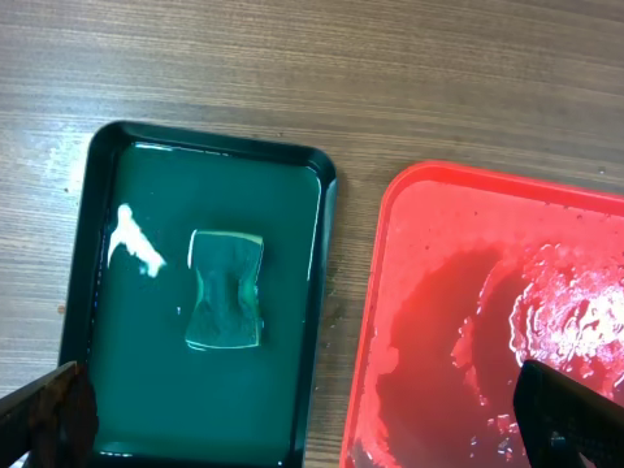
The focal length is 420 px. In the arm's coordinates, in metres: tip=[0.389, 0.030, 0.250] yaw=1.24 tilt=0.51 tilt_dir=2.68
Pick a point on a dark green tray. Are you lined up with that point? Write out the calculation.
Dark green tray: at (208, 157)
Where the gripper would land: (281, 291)
Gap right in the image ≈ -0.062 m
Gap up in the image ≈ 0.110 m
Image right, in the arm's axes = (cos(yaw), sin(yaw)) = (cos(1.24), sin(1.24)) = (0.325, 0.946)
Image up, in the arm's axes = (-sin(yaw), cos(yaw)) = (-0.946, 0.325)
Move = gap right * image right + gap up * image up = -0.062 * (0.325, 0.946) + 0.110 * (-0.946, 0.325) = (-0.124, -0.023) m
Goal = tip + move = (0.389, 0.030) + (-0.124, -0.023) = (0.265, 0.007) m
Distance to move = sqrt((-0.124)^2 + (-0.023)^2) = 0.126 m
Lined up (within 0.02 m)? 0.126 >= 0.02, so no
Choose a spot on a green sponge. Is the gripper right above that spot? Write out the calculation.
Green sponge: at (225, 252)
Where the gripper would land: (281, 291)
Gap right in the image ≈ -0.044 m
Gap up in the image ≈ 0.032 m
Image right, in the arm's axes = (cos(yaw), sin(yaw)) = (cos(1.24), sin(1.24)) = (0.325, 0.946)
Image up, in the arm's axes = (-sin(yaw), cos(yaw)) = (-0.946, 0.325)
Move = gap right * image right + gap up * image up = -0.044 * (0.325, 0.946) + 0.032 * (-0.946, 0.325) = (-0.045, -0.031) m
Goal = tip + move = (0.389, 0.030) + (-0.045, -0.031) = (0.344, -0.001) m
Distance to move = sqrt((-0.045)^2 + (-0.031)^2) = 0.055 m
Lined up (within 0.02 m)? 0.055 >= 0.02, so no
